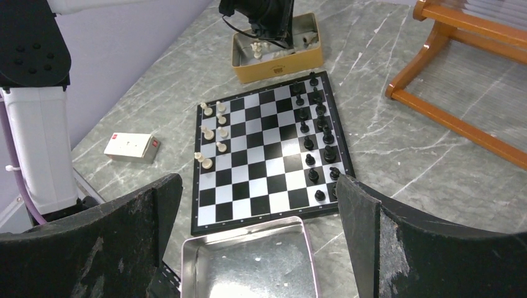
| remaining gripper advance to the black-and-white checkered board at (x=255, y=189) | 16 cm |
| remaining gripper advance to the shiny metal tray at (x=249, y=262) | 5 cm |
| L/R of the black-and-white checkered board w.r.t. gripper | left |
| L/R of the shiny metal tray at (x=249, y=262) w.r.t. gripper | left |
